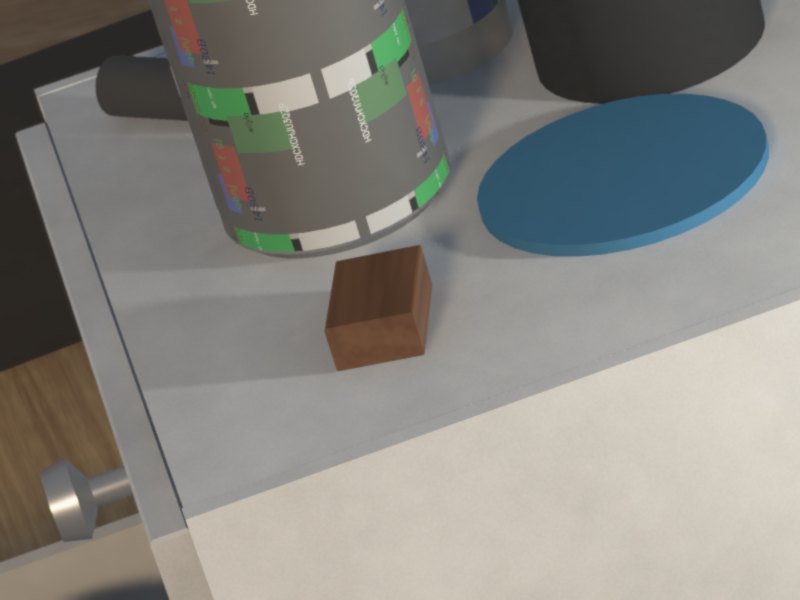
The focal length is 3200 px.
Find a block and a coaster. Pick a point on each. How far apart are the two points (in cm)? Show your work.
Block: pixel (379, 308), depth ≈ 90.9 cm
Coaster: pixel (623, 175), depth ≈ 96.2 cm
Offset across the image ≈ 8.3 cm
Depth offset = 96.2 - 90.9 = 5.3 cm
Distance = sqrt(offset across the image^2 + depth offset^2) = sqrt(8.3^2 + 5.3^2) = 9.8 cm
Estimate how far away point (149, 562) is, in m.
1.21
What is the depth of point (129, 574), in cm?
121.3
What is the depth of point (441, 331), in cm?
91.8
